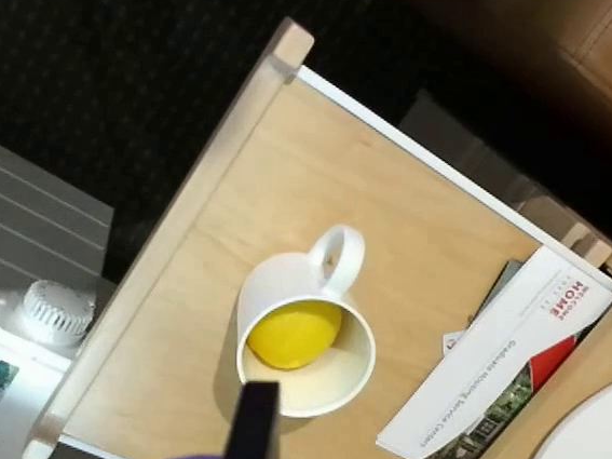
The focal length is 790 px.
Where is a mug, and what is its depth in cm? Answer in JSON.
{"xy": [294, 277], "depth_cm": 55.6}
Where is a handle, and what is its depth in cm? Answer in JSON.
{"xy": [337, 253], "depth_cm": 56.9}
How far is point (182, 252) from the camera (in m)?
0.59
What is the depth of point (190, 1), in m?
1.18
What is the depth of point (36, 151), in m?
1.25
